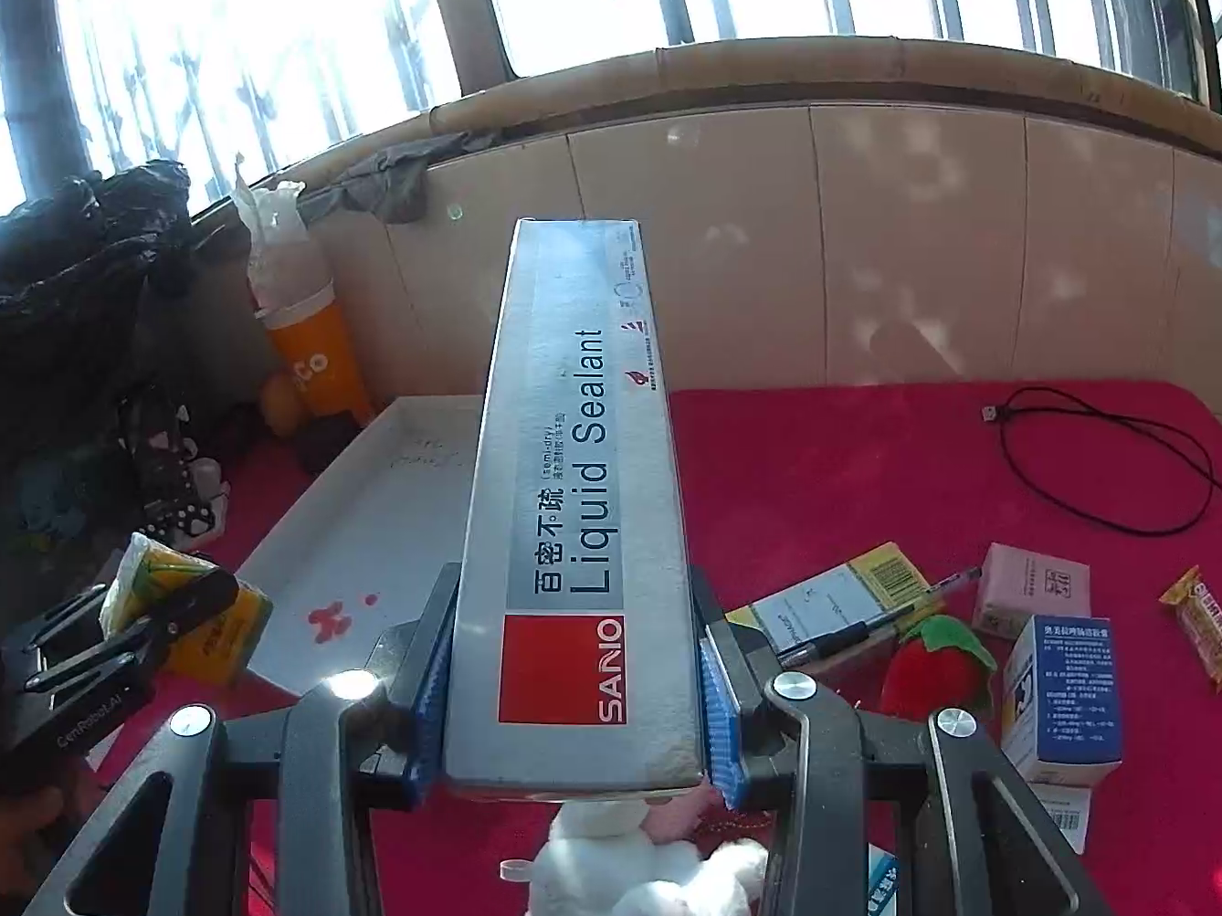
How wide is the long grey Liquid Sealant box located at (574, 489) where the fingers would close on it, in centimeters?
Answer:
Roughly 4.1 cm.
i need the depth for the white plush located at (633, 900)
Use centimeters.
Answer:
Roughly 14.7 cm.
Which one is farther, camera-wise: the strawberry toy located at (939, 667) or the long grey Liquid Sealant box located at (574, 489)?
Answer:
The strawberry toy.
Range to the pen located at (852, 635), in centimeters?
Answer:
Roughly 24.5 cm.
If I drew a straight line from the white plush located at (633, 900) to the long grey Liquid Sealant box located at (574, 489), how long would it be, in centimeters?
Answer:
Roughly 15.5 cm.
